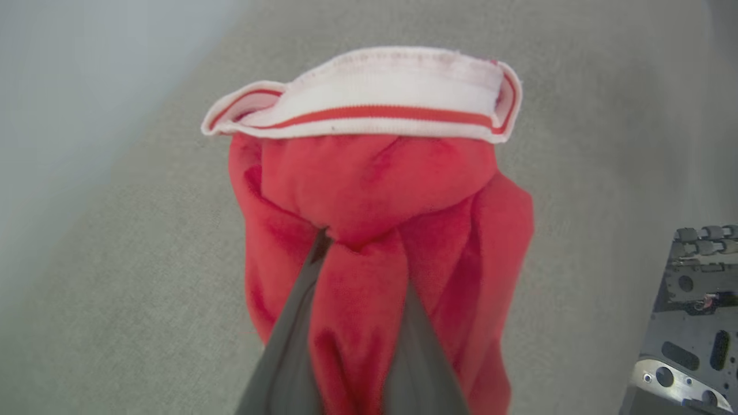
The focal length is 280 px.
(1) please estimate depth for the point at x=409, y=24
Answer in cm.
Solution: 30.2 cm.
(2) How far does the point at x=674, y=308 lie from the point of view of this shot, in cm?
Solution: The camera is 21.9 cm from the point at x=674, y=308.
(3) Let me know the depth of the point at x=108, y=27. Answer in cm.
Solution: Depth: 33.6 cm.
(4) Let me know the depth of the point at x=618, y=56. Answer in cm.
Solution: Around 28.5 cm.
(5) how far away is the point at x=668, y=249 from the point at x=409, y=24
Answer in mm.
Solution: About 326 mm apart.
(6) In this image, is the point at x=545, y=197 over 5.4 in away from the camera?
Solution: Yes
